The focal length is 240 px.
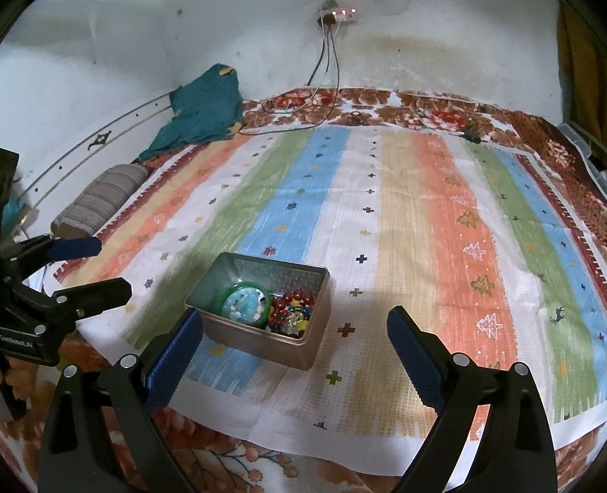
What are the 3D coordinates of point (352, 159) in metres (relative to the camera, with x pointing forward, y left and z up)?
(0.562, -0.122, 0.216)

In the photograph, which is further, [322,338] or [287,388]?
[322,338]

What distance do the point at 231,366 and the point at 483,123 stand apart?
105.6cm

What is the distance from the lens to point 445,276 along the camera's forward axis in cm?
29.4

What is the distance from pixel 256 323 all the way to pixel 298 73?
1096 millimetres

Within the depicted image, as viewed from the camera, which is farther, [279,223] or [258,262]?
[279,223]

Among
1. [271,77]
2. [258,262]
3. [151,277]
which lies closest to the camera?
[258,262]

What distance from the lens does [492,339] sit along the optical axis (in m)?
0.212

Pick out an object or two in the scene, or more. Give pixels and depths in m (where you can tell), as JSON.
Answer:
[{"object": "floral bedspread", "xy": [414, 108], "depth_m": 0.755}, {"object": "silver metal tin", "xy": [300, 351], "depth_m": 0.201}, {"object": "green bangle", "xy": [237, 293]}]

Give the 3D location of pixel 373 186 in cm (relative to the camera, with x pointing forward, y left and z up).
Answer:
(46.0, -14.1, 12.0)

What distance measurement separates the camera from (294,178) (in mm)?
530

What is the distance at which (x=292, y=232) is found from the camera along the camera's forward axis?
15.86 inches

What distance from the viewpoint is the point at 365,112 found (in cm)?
79.8

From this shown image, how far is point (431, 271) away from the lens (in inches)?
11.93

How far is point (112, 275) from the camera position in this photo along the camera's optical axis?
36.8 cm

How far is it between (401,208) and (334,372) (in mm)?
301

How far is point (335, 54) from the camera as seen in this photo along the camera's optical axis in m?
0.803

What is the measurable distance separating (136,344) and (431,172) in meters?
0.648
